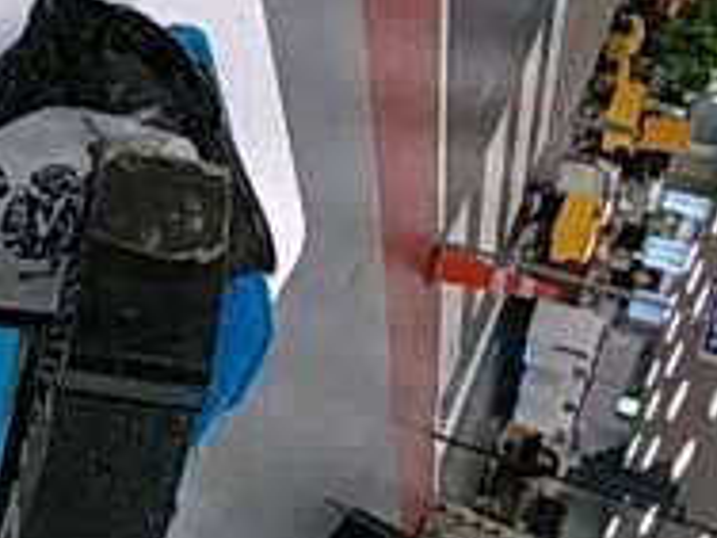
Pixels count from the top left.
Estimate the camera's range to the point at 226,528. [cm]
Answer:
323.1 cm
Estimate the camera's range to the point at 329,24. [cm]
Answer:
277.5 cm
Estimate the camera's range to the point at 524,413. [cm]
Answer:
912.3 cm
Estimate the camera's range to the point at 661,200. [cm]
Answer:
993.0 cm
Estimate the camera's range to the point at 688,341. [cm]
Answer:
921.2 cm
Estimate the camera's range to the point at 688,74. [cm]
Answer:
988.5 cm
